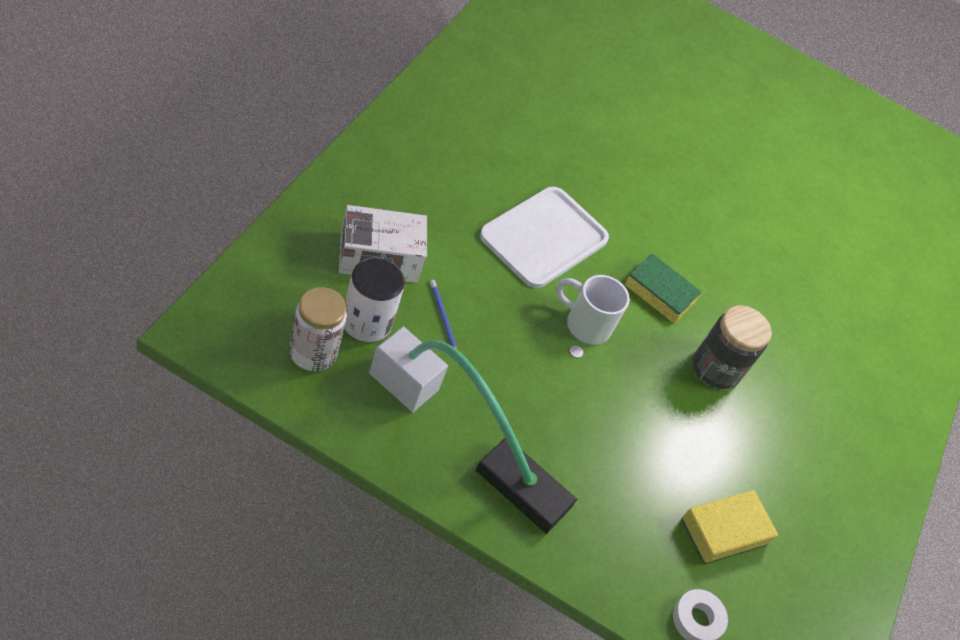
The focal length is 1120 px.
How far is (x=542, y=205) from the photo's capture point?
1.841 meters

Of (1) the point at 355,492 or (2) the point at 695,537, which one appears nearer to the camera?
(2) the point at 695,537

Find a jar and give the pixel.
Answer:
[731, 347]

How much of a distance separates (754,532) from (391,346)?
0.558 meters

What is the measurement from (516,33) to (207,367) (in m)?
0.933

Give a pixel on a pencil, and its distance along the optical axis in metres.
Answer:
(443, 313), 1.659 metres

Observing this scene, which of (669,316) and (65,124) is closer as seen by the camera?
(669,316)

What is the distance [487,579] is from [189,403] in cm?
69.0

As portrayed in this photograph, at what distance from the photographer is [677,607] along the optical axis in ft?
4.792

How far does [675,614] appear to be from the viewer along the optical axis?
1.461 meters

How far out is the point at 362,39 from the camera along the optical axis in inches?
118.00

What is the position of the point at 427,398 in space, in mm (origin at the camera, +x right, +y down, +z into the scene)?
(-73, 110, 1565)

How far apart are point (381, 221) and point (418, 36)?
5.041 feet

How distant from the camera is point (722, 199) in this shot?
6.419 ft

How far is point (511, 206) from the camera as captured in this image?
1827mm

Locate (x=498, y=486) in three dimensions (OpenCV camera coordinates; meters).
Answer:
(0.025, 0.224, 1.506)

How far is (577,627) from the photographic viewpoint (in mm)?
2166

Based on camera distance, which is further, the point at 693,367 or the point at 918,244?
the point at 918,244

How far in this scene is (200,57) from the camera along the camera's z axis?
281.6 cm
